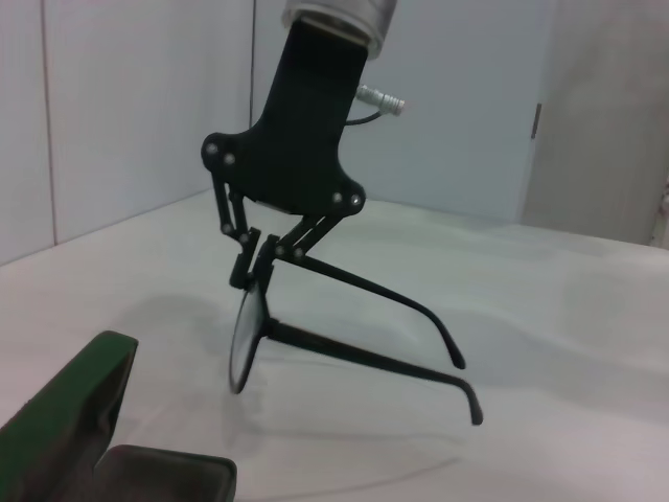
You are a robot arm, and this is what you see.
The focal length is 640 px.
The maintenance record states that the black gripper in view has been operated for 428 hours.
Q1. Guess how far point column 222, row 69 is from the lens. [inches] No need to be exact. Write numbers in words.
A1. thirty-two inches

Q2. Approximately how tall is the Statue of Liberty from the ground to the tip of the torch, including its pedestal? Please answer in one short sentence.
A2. The Statue of Liberty is approximately 93 metres tall, including its pedestal.

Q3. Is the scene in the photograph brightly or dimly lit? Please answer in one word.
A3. Brightly

Q4. Measured from the camera, is point column 44, row 64 farther than point column 490, row 51? (Y/N)
A4. N

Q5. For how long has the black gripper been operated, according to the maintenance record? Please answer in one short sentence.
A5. The black gripper has been operated for 428 hours.

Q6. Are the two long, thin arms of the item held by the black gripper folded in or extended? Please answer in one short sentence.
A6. The two arms are extended.

Q7. How far back from the lens is the spot at column 63, row 418 (inches)? No need to be exact. Write numbers in words.
A7. nine inches

Q8. What is the depth value of point column 590, row 385 (inches)? No need to be exact. Write numbers in words.
A8. seventeen inches

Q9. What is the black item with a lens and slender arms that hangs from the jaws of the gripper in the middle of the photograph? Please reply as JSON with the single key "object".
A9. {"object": "eyeglasses"}

